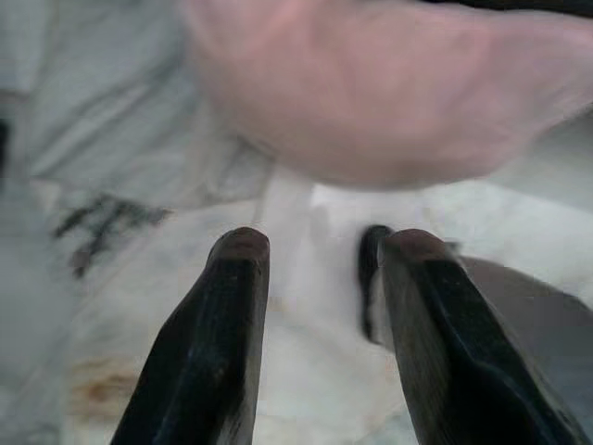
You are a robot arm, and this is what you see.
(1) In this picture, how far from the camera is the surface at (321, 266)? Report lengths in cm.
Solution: 64.0 centimetres from the camera.
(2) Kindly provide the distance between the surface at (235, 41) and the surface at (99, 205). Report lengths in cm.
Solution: Close to 45.2 centimetres.
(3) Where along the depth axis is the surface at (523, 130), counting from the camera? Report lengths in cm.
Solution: About 39.3 centimetres from the camera.
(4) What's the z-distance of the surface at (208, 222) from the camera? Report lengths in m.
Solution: Somewhere near 0.647 metres.
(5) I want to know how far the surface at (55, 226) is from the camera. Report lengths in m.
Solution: Roughly 0.672 metres from the viewpoint.
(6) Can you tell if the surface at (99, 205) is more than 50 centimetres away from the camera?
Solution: yes
